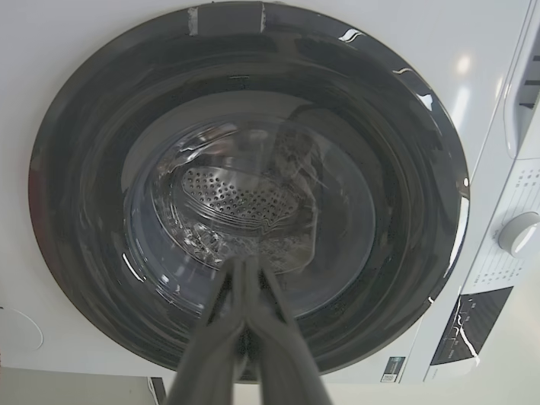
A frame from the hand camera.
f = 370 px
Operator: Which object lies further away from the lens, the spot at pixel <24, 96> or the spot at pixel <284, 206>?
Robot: spot at pixel <284, 206>
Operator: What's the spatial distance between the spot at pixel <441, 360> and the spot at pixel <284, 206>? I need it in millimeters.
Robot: 393
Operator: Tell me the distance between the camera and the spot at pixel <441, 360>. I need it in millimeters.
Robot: 627
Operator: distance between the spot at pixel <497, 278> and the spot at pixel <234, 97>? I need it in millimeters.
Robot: 449
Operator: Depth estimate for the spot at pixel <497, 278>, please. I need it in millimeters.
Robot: 543
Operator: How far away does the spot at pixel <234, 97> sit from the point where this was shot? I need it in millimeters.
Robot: 408
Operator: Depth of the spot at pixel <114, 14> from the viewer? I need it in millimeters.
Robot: 354
